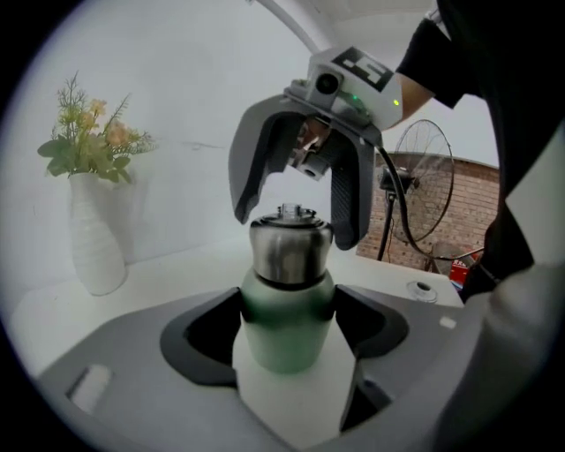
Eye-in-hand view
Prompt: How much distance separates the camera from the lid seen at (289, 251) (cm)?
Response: The depth is 8.2 cm.

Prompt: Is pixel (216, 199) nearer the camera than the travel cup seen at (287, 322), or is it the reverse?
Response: The travel cup seen at (287, 322) is the nearer one.

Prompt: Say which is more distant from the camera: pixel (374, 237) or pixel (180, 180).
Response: Pixel (374, 237) lies farther out.

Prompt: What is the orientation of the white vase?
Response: It is upright.

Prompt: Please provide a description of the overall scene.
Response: A pale green container with a metallic top is held between the jaws of a gripper in the foreground, while a second gripper is positioned above it. A white vase of flowers stands on a white surface to the left. A fan and a brick wall are visible in the background on the right.

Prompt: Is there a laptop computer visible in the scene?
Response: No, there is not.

